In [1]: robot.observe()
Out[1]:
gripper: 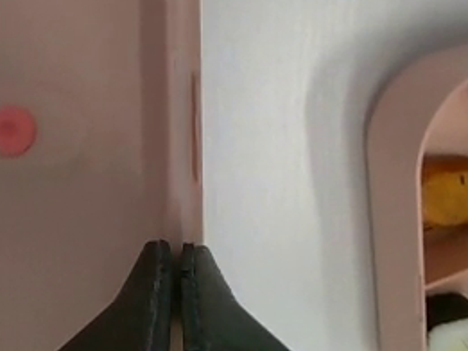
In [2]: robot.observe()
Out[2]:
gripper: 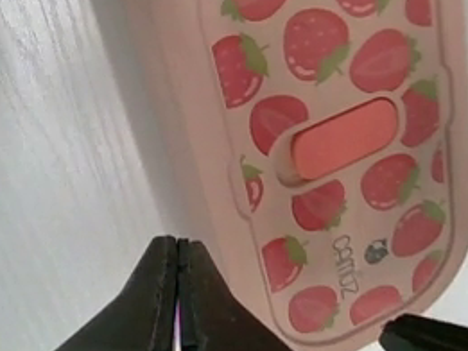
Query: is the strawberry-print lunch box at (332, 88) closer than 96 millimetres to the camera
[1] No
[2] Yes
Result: 1
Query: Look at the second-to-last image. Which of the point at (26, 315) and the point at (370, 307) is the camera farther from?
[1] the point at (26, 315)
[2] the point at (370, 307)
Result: 2
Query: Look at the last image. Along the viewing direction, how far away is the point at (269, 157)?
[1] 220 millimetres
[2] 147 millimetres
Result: 1
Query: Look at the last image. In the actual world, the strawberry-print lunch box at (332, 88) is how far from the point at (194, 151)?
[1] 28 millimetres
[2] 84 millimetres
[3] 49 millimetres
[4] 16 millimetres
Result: 3
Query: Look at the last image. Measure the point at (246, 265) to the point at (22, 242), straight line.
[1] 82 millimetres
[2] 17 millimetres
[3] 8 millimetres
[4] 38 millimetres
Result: 1
